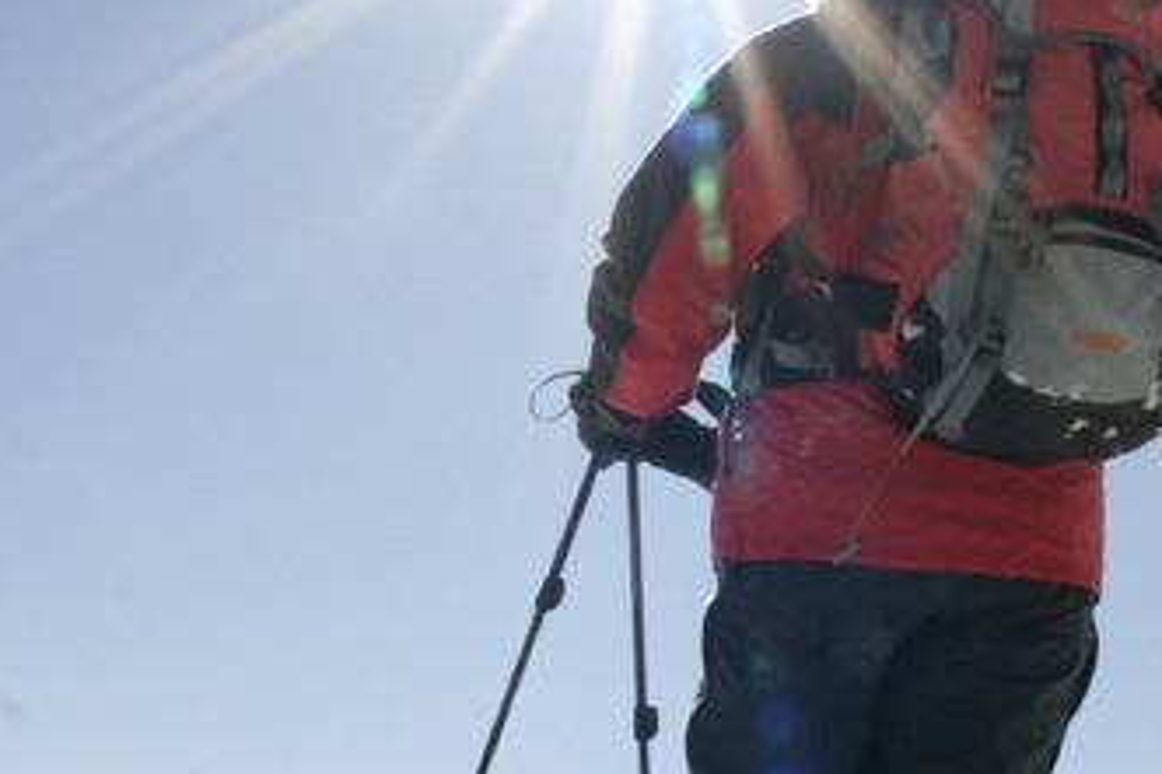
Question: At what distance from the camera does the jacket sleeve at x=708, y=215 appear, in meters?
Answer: 2.019

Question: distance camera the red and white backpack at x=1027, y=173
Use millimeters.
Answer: 1839

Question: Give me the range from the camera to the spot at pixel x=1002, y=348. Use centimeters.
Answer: 182.4

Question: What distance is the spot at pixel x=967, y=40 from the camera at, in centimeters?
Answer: 187.9

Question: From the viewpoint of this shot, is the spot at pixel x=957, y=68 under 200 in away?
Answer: yes

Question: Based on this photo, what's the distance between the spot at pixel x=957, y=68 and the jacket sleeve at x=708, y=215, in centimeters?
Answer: 30.1

